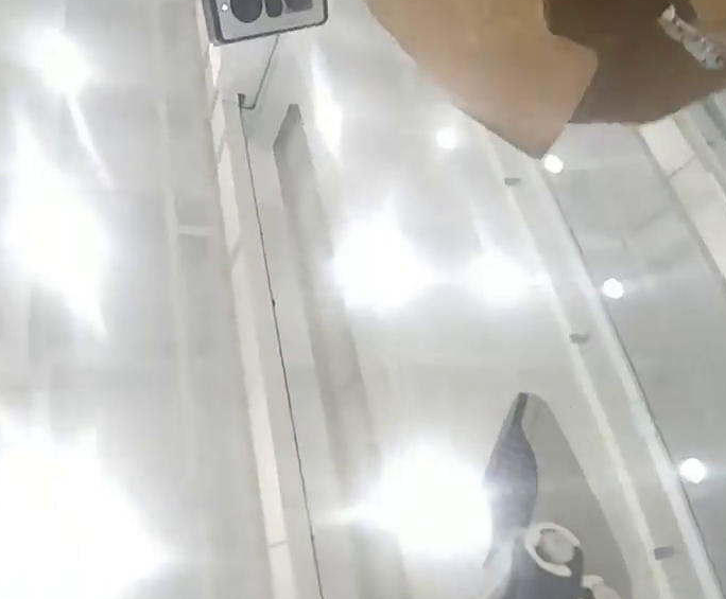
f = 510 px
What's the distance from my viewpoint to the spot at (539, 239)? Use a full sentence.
The camera sees the spot at (539, 239) at a depth of 5.57 m.
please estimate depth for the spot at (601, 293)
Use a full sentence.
The estimated depth of the spot at (601, 293) from the camera is 5.35 m.
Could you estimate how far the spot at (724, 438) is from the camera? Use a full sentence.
From the lens, the spot at (724, 438) is about 4.68 m away.
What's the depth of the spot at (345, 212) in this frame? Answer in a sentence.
The camera's distance to the spot at (345, 212) comes out to 5.78 m.
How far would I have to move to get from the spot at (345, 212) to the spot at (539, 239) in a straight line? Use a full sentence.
From the spot at (345, 212) to the spot at (539, 239) it is 1.97 m.
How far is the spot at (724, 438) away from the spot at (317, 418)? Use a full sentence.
The segment joining the spot at (724, 438) and the spot at (317, 418) has a length of 3.50 m.
